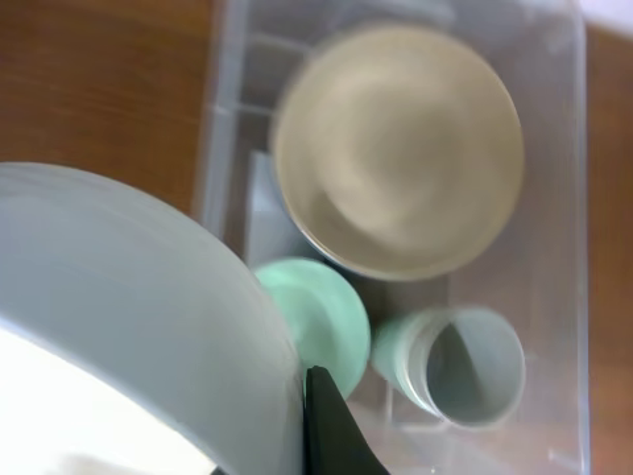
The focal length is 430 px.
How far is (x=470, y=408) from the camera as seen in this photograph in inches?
11.81

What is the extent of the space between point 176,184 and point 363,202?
0.566 feet

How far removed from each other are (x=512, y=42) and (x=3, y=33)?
0.516 m

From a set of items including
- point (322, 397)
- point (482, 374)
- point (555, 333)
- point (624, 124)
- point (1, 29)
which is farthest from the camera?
point (624, 124)

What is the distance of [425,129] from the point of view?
1.312 feet

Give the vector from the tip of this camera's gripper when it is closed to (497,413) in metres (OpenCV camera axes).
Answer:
(0.125, 0.084, 0.193)

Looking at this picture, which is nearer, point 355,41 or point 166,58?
point 355,41

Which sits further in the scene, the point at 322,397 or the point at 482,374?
the point at 482,374

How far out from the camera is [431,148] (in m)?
0.400

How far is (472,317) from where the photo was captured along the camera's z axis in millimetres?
314

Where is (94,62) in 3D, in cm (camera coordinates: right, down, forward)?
(-19.6, -15.4, 36.9)

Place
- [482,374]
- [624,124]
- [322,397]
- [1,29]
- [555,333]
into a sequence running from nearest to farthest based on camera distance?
[322,397] < [482,374] < [1,29] < [555,333] < [624,124]

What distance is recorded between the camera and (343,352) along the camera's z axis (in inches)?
14.19

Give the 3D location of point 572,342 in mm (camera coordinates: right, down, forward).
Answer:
(276, 113, 465)

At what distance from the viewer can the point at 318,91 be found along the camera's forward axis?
0.370 metres

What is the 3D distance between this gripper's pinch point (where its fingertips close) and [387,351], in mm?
266

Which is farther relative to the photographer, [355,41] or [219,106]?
[219,106]

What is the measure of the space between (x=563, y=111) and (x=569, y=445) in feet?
1.209

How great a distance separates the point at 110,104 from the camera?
368 millimetres

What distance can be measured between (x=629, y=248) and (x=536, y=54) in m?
0.251

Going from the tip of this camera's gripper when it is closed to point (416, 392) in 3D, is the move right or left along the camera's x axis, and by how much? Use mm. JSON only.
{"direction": "right", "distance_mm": 72}

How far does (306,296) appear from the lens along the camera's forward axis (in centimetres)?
36.7

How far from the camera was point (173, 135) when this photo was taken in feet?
1.244

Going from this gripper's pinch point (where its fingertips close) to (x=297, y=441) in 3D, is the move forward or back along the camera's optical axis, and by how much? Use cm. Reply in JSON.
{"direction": "back", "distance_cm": 2.2}

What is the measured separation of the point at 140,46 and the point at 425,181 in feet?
0.945

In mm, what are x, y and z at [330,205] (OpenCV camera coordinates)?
(13, -30, 399)

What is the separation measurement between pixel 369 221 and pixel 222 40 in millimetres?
222
